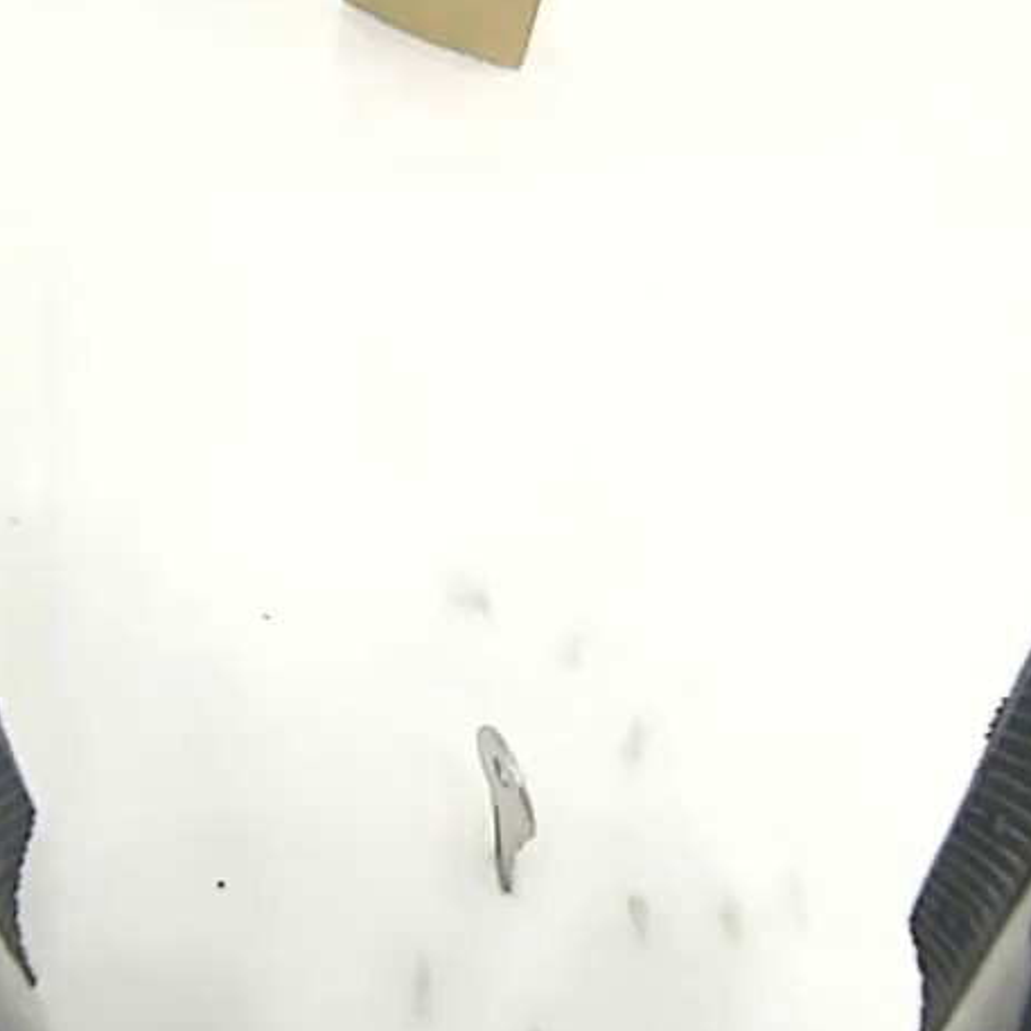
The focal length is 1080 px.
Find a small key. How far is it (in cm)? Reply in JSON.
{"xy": [506, 808], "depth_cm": 18.7}
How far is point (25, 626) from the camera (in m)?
0.186
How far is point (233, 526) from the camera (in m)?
0.197
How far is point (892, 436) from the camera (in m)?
0.226
